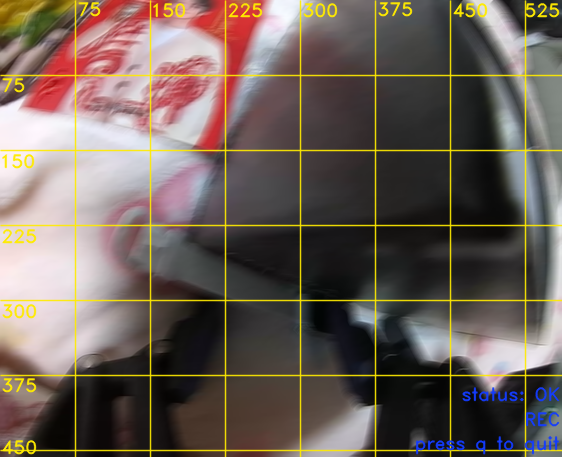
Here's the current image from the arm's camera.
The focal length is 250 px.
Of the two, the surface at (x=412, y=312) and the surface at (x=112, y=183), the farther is the surface at (x=412, y=312).
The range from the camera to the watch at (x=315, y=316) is one hundred seventeen millimetres.
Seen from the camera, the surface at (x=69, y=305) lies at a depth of seventy-two millimetres.
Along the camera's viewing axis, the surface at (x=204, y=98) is one hundred four millimetres out.
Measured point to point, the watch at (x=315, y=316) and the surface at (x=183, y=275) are sixty-six millimetres apart.
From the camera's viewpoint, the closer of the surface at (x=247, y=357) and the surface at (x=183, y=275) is the surface at (x=183, y=275).
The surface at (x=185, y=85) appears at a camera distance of ninety-nine millimetres.
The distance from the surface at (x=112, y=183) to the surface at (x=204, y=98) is fifty-seven millimetres.
